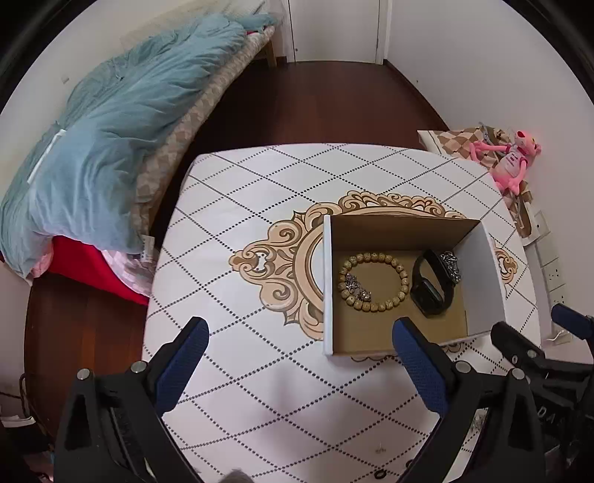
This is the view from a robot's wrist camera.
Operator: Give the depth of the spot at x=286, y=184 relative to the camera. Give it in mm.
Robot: 313 mm
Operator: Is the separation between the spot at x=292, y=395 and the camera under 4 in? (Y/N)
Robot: N
